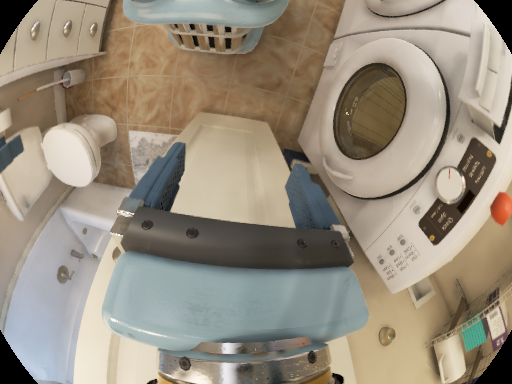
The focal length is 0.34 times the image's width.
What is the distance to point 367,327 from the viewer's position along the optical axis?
370mm

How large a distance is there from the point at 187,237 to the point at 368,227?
20.35 inches

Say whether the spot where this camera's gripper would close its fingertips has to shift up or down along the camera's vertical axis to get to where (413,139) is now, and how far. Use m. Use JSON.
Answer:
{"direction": "up", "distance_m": 0.091}

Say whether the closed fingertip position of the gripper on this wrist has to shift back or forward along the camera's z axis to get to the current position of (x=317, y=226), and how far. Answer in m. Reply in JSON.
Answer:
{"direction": "back", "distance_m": 0.053}

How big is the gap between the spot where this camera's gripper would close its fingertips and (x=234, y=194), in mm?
255

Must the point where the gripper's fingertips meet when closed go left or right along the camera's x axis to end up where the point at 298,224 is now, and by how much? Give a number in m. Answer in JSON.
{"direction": "right", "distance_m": 0.046}

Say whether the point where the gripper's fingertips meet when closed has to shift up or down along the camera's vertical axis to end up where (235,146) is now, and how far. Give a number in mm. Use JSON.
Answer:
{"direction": "up", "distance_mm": 140}

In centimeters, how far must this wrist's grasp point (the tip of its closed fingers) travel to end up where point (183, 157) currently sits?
4.8

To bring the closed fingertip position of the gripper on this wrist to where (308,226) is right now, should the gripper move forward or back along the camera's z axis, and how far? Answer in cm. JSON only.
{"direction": "back", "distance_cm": 3.7}

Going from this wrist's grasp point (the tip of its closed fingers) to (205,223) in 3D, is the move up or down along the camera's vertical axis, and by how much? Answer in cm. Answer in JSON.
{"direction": "down", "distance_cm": 3.5}

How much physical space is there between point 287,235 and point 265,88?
988 mm

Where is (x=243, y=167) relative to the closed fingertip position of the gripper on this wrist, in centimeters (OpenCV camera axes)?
(-2.2, -4.8, 35.5)

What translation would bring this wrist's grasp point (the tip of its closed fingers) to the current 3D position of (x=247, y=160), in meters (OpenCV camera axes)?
(-0.012, -0.077, 0.397)

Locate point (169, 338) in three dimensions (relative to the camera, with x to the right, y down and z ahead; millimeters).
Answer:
(-22, 38, 30)

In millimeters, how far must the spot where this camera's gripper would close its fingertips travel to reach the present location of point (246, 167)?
363

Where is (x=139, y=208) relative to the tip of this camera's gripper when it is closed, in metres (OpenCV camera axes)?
(-0.032, 0.029, -0.092)

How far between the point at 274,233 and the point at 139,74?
3.834 ft

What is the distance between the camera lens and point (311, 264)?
61mm

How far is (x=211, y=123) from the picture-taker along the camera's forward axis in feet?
2.505

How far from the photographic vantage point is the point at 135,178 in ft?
3.714
